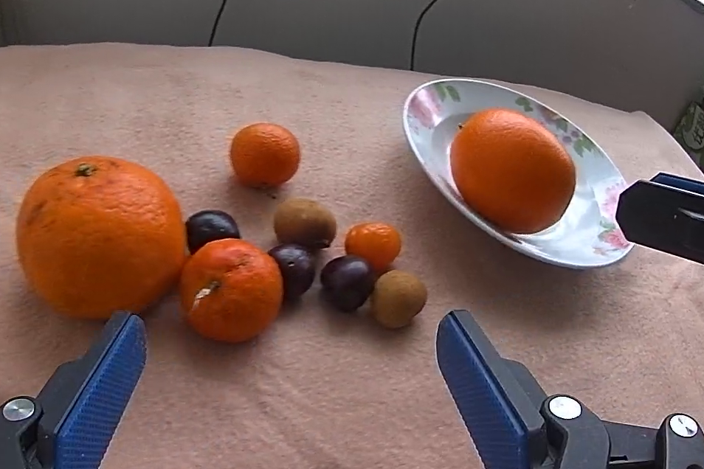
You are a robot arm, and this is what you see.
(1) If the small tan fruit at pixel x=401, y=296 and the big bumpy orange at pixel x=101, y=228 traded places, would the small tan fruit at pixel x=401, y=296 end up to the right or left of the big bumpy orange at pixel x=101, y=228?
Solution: left
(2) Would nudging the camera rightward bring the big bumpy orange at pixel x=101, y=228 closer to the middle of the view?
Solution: no
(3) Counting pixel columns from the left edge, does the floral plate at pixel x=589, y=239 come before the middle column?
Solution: no
